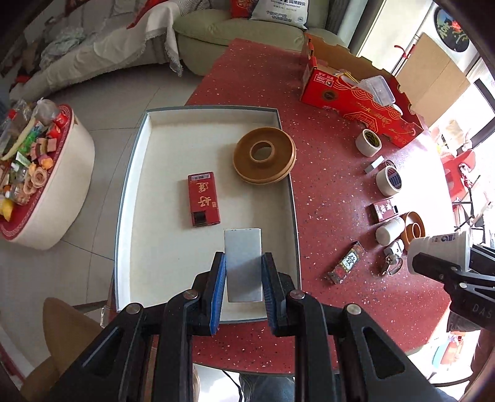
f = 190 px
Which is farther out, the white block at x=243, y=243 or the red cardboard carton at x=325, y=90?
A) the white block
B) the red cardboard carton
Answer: B
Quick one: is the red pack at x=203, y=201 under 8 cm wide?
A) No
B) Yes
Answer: B
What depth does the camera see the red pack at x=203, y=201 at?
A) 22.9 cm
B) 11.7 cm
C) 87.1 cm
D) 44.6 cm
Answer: A
